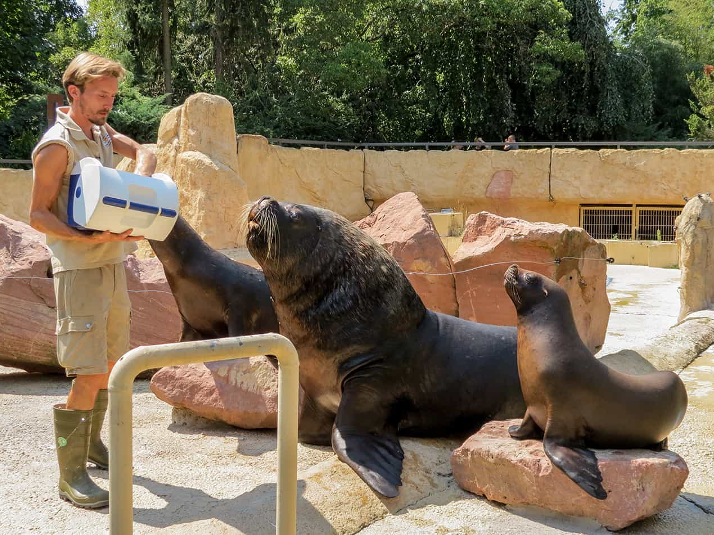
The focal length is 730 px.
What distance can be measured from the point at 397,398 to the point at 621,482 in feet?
3.39

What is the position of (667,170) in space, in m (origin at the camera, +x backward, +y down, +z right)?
(-16.47, -2.19, 7.02)

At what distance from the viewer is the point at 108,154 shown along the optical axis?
296 centimetres

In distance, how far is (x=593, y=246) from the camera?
5622 mm

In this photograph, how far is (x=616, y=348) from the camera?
620 centimetres

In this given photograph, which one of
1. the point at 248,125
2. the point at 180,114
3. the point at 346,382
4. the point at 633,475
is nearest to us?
the point at 633,475

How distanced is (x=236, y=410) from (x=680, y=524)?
2.06m

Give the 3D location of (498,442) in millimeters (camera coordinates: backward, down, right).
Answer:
(-2906, 697, 562)

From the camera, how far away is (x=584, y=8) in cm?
2196

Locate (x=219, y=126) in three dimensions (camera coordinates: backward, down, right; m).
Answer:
(-11.36, -2.17, -2.12)

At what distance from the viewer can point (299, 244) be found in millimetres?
3275

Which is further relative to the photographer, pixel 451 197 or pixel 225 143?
pixel 451 197

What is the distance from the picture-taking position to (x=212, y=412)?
3.73 meters

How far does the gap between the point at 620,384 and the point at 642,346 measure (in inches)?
135

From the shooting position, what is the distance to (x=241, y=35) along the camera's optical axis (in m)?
20.8

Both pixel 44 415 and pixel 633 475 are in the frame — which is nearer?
pixel 633 475

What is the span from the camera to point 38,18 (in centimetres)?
2229

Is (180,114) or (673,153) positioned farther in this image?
(673,153)

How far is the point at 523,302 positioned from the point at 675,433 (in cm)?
154

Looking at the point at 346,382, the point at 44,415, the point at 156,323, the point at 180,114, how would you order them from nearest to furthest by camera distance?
the point at 346,382
the point at 44,415
the point at 156,323
the point at 180,114

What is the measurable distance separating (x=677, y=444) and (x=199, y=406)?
95.5 inches

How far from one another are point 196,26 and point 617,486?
21.9 meters

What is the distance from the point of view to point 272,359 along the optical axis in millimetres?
3765
